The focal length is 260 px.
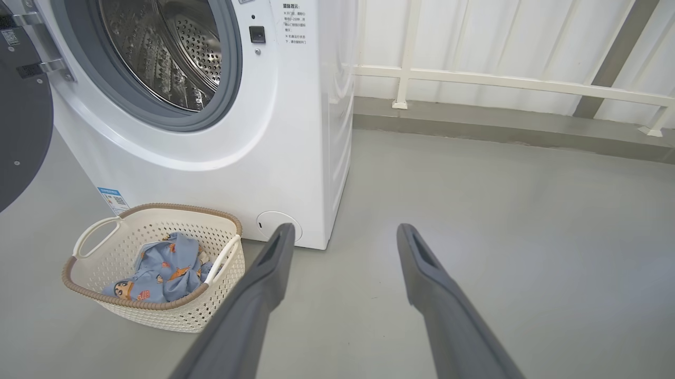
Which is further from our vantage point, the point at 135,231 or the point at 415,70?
the point at 415,70

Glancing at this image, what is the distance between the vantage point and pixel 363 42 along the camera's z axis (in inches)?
42.20

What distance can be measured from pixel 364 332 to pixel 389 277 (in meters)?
0.129

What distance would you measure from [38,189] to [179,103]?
28.37 inches

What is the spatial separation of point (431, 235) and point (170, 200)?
61.2cm

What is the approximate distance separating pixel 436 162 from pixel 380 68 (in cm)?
46.2

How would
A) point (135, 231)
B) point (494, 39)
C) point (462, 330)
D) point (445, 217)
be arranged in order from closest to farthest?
point (462, 330) → point (135, 231) → point (445, 217) → point (494, 39)

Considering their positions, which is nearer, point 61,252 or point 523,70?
point 61,252

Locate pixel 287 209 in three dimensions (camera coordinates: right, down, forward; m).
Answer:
(-0.096, 0.040, 0.530)

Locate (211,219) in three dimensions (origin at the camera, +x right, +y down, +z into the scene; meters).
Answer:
(-0.255, 0.062, 0.545)

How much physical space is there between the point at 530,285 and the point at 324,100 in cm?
55.8

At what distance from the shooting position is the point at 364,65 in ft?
3.663

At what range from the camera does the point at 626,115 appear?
1053 millimetres

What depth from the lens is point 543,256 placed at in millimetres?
597

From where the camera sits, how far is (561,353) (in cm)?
43.2

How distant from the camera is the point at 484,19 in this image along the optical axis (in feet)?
3.124

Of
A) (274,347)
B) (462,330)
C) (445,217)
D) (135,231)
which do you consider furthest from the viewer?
(445,217)

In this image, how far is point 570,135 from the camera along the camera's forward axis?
0.975 m

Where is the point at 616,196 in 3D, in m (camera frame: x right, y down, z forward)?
(0.863, 0.020, 0.770)

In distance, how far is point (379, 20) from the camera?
1.015m

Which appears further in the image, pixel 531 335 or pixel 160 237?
pixel 160 237

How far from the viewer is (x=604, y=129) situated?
1.006m

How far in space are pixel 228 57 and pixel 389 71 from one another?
844 mm
